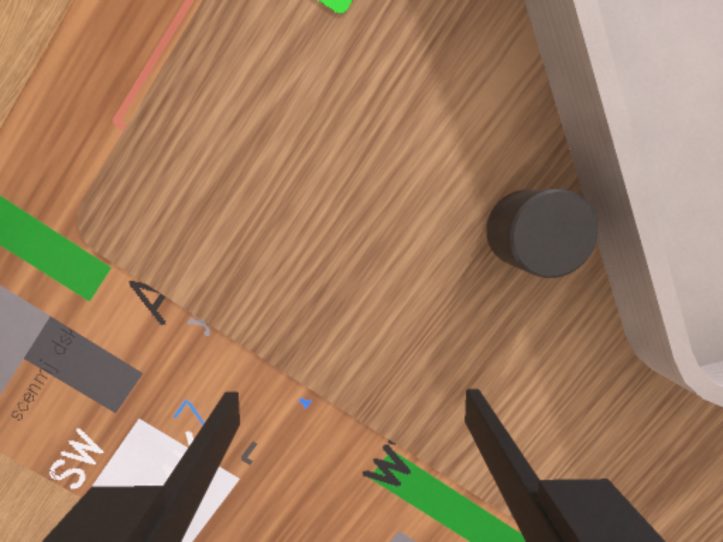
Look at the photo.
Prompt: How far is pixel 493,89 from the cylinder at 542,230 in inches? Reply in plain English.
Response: The Euclidean distance from pixel 493,89 to the cylinder at 542,230 measures 2.3 inches.

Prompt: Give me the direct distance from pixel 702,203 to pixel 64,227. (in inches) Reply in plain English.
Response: The straight-line distance between pixel 702,203 and pixel 64,227 is 9.9 inches.

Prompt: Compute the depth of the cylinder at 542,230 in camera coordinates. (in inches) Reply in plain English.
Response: In this image, the depth of the cylinder at 542,230 is roughly 5.5 inches.

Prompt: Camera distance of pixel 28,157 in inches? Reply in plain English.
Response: Relative to the camera, pixel 28,157 sits at a depth of 6.1 inches.

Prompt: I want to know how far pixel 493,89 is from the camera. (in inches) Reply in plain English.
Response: The camera is separated from pixel 493,89 by 6.1 inches.

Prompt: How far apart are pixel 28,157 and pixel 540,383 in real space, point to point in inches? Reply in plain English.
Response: distance from pixel 28,157 to pixel 540,383 is roughly 8.8 inches

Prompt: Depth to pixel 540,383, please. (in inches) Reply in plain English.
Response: Pixel 540,383 is at a depth of 7.1 inches.

